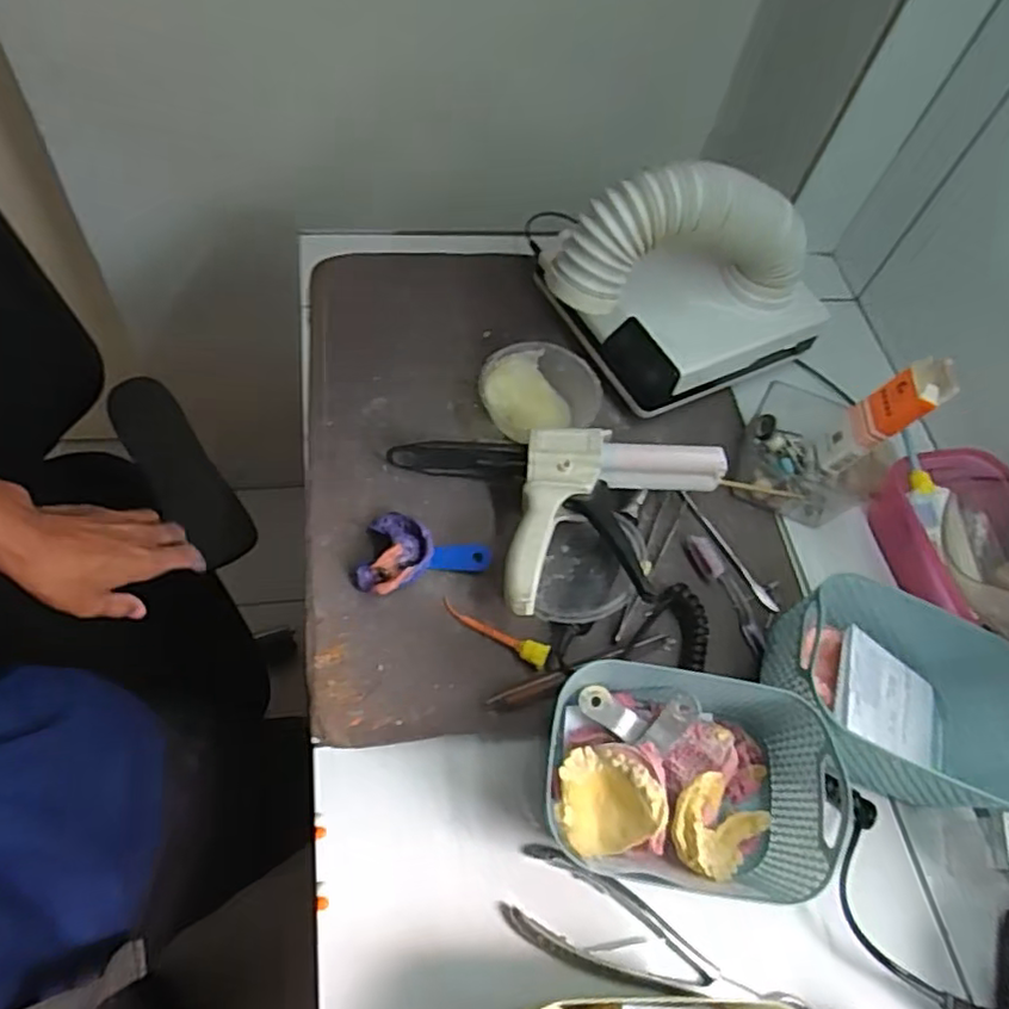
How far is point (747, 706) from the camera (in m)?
0.410
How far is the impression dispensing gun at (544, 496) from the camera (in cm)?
55.0
